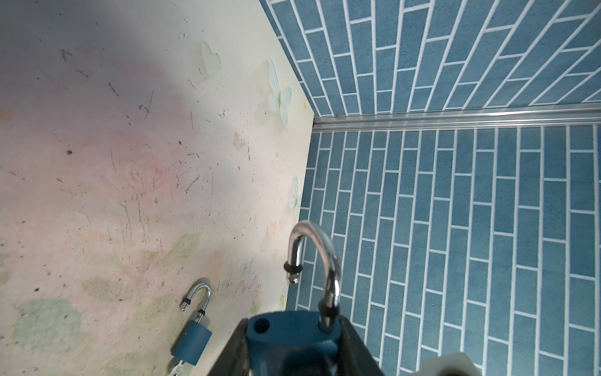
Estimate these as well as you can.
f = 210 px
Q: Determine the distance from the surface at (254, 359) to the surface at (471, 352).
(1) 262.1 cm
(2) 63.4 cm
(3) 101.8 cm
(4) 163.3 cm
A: 2
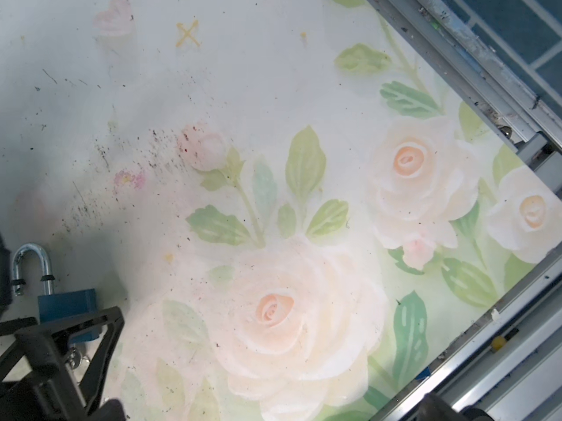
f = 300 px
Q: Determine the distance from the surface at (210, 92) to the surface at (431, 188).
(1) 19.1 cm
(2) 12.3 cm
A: 1
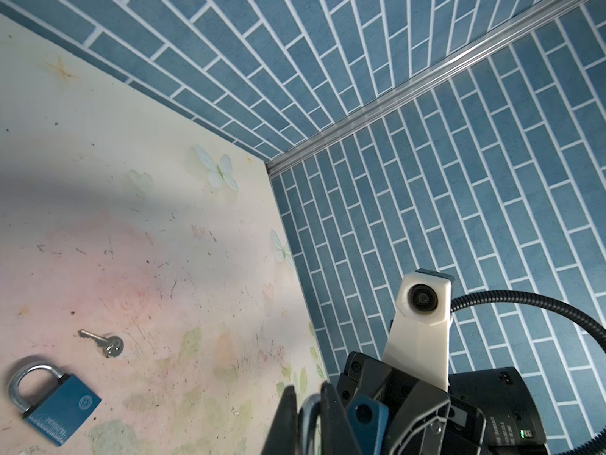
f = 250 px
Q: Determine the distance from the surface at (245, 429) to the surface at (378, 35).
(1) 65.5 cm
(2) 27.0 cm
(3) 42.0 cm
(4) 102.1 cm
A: 1
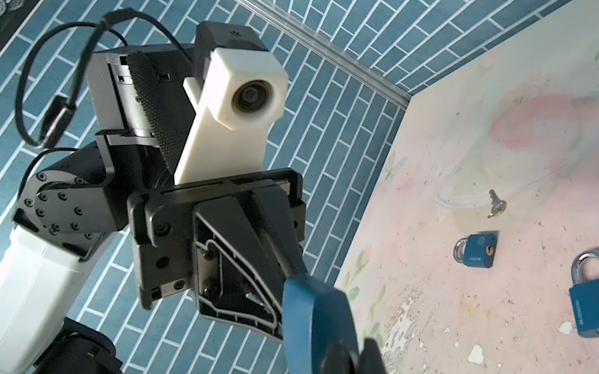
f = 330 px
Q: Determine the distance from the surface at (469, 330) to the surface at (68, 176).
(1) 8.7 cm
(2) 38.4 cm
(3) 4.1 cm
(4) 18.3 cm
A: 2
